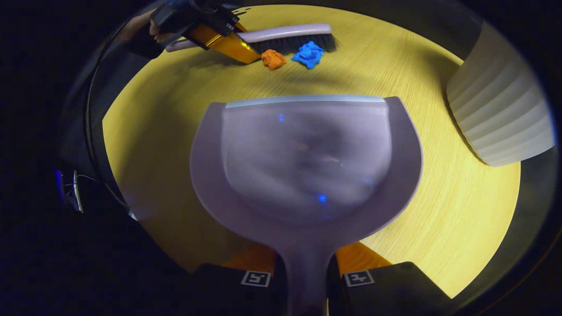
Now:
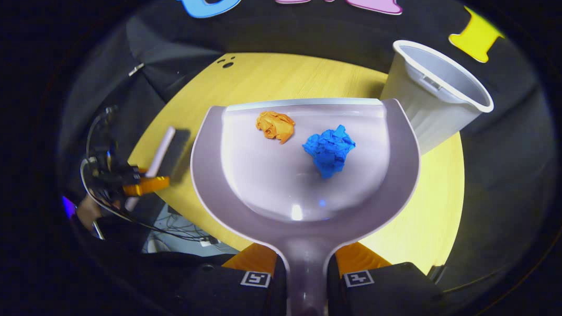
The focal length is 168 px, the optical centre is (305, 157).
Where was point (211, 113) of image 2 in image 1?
moved
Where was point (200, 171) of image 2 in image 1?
moved
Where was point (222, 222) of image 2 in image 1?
moved
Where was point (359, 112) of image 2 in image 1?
moved
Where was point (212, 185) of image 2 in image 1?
moved
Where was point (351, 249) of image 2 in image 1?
on the gripper
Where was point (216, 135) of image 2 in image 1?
moved
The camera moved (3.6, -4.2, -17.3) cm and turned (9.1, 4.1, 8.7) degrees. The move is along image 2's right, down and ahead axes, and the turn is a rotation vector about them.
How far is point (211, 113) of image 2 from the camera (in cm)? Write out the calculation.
Same point in image 1: it moved, so can't triangulate
Estimated depth ≈ 15.4 cm
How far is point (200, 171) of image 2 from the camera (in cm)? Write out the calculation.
Same point in image 1: it moved, so can't triangulate
Estimated depth ≈ 12.9 cm
